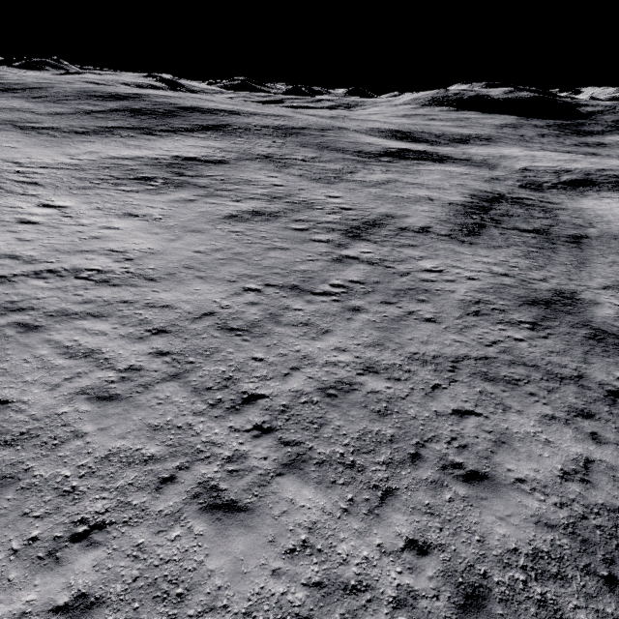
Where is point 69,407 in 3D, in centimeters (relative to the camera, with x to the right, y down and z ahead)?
(-580, 237, 746)

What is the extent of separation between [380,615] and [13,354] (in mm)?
10700

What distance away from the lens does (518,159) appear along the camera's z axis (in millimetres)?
48062

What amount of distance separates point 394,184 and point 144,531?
32785mm

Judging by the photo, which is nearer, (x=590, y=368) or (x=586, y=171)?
(x=590, y=368)

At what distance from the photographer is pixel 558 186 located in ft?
124

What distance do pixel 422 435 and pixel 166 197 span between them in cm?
2298

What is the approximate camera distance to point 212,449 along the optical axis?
7.23 m

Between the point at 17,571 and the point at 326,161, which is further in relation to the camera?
the point at 326,161

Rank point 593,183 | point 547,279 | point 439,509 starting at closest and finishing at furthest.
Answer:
point 439,509 → point 547,279 → point 593,183

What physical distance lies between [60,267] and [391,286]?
14466 mm

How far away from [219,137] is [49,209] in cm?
3303

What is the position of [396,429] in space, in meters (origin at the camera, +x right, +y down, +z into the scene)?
(2.36, 3.28, 8.42)

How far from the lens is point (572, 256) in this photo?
2077 centimetres

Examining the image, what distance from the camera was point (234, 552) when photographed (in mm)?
5668

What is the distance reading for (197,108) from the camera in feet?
202

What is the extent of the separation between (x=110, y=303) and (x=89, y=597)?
28.8 feet

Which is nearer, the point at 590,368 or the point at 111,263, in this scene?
the point at 590,368

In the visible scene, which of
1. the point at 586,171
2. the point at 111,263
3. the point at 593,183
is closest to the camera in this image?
the point at 111,263

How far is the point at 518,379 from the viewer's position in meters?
10.7

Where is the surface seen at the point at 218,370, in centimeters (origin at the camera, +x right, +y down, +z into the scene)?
(-274, 184, 927)

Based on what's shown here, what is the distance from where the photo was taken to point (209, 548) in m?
5.65

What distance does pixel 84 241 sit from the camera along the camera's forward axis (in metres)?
15.2
